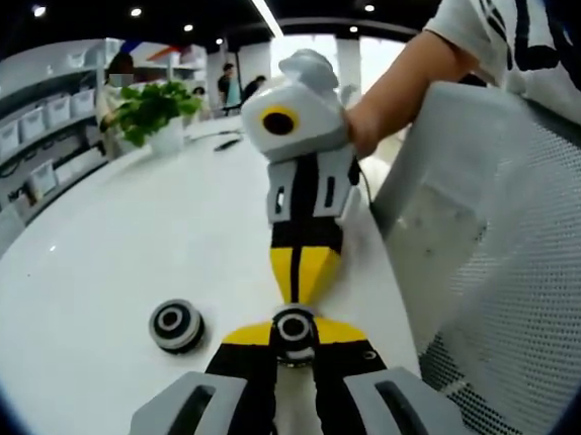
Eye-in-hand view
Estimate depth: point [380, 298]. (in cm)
15.2 centimetres.
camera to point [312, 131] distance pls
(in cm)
15.2 centimetres.
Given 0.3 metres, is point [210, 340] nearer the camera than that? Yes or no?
Yes.
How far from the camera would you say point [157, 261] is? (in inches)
7.9 inches.
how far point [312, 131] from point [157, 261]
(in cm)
20.3 centimetres.
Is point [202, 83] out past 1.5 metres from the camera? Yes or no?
Yes.
